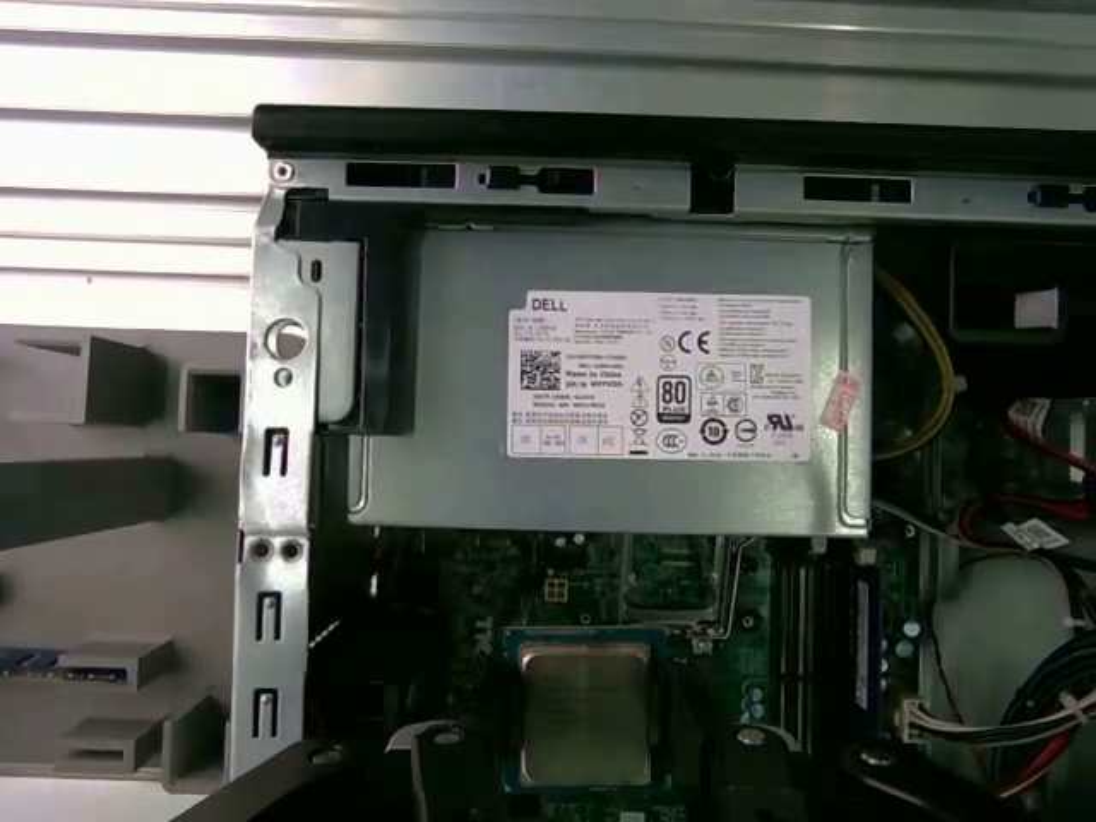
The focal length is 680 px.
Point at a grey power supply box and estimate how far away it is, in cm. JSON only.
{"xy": [625, 375], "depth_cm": 17.3}
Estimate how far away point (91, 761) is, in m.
0.297
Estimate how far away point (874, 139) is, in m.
0.162
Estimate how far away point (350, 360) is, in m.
0.161
